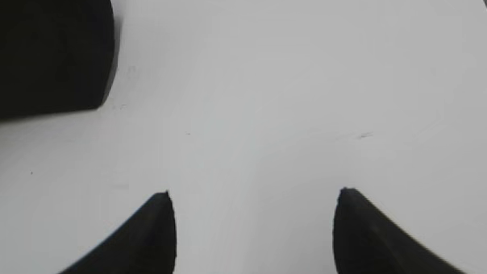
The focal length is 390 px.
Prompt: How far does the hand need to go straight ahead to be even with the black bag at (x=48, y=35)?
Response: About 26.4 cm.

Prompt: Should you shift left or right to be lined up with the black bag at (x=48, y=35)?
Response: I'm going with left.

